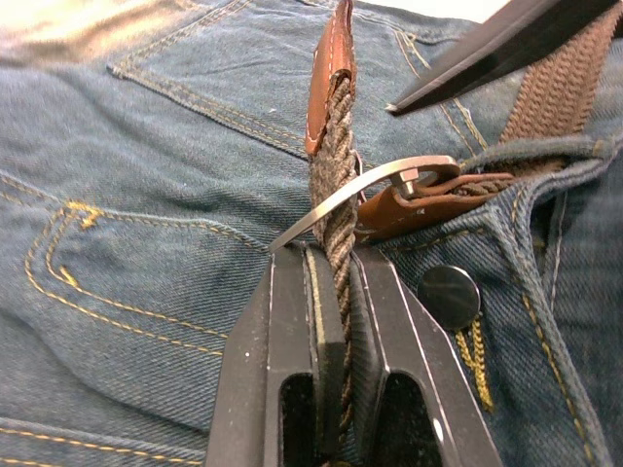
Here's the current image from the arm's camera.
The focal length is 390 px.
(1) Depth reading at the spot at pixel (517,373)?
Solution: 7.7 centimetres
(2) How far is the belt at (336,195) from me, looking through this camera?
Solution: 8.1 centimetres
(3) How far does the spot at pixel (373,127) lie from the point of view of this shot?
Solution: 19.3 centimetres
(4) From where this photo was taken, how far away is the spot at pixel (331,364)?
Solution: 6.1 centimetres
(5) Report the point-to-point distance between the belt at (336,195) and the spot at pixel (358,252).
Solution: 1.3 centimetres
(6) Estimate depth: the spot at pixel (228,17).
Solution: 27.2 centimetres
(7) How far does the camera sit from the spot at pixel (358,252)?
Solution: 8.3 centimetres
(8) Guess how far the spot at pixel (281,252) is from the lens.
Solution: 8.2 centimetres
